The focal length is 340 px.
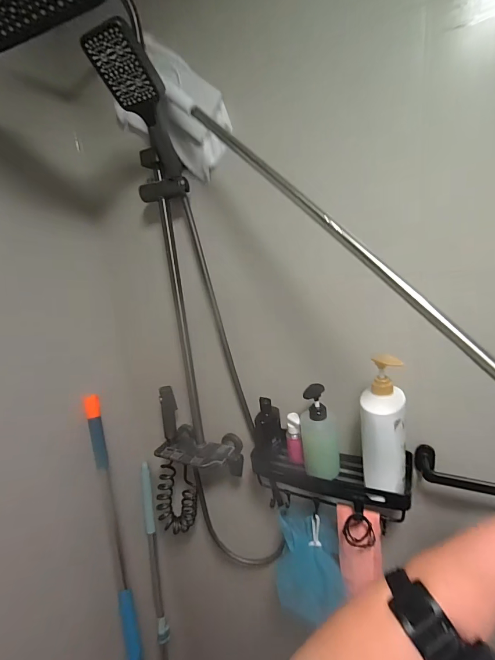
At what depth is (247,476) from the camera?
2.979 feet

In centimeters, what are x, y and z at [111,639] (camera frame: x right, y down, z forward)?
(-39.8, 90.3, 97.9)

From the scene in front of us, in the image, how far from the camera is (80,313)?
0.903m

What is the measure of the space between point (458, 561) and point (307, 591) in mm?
489

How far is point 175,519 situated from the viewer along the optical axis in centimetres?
95.2

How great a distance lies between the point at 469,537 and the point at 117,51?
0.785 meters

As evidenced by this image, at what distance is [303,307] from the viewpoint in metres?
0.725

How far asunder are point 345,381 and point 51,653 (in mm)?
1035

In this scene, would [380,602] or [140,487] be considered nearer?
[380,602]

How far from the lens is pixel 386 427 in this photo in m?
0.562

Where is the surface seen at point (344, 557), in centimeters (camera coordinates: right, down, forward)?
(19.9, 46.8, 69.1)

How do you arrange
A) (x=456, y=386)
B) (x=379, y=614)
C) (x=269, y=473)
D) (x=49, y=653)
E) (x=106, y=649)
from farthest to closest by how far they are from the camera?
1. (x=106, y=649)
2. (x=49, y=653)
3. (x=269, y=473)
4. (x=456, y=386)
5. (x=379, y=614)

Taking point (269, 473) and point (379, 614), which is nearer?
point (379, 614)

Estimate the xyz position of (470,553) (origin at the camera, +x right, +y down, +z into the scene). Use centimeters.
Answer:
(19.7, 19.8, 29.6)

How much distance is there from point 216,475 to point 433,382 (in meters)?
0.597

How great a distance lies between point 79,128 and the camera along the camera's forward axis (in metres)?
0.916

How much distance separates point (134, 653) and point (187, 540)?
30.5cm

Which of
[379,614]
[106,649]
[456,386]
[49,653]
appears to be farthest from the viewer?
[106,649]

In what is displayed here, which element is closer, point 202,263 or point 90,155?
point 202,263

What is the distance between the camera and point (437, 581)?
0.291 meters

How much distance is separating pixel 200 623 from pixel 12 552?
72.7 centimetres

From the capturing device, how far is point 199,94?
65.7 centimetres

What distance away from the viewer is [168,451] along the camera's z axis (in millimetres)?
863
